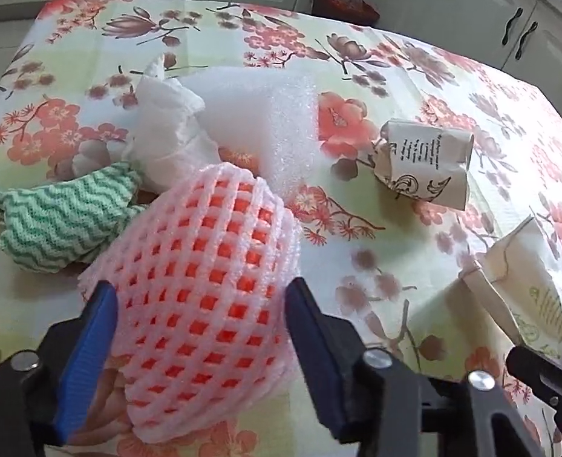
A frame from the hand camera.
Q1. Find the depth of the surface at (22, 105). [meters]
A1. 0.193 meters

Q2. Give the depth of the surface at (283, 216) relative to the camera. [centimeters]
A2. 12.7 centimeters

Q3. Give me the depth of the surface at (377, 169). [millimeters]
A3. 245 millimeters

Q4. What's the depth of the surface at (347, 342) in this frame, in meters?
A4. 0.088 meters

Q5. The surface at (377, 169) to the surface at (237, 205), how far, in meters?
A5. 0.153 meters

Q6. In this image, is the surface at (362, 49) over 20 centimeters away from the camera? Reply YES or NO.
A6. YES

